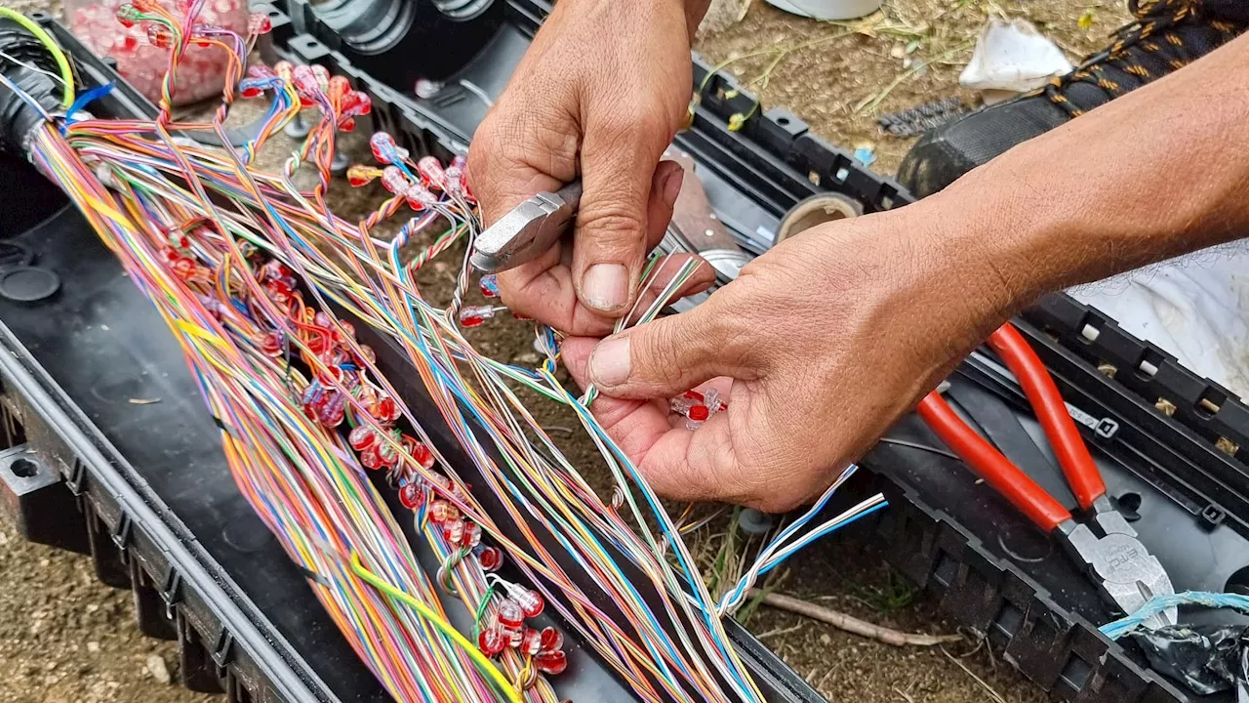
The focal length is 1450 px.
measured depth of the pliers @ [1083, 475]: 57 cm
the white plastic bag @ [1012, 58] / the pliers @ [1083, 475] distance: 38 cm
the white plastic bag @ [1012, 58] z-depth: 87 cm
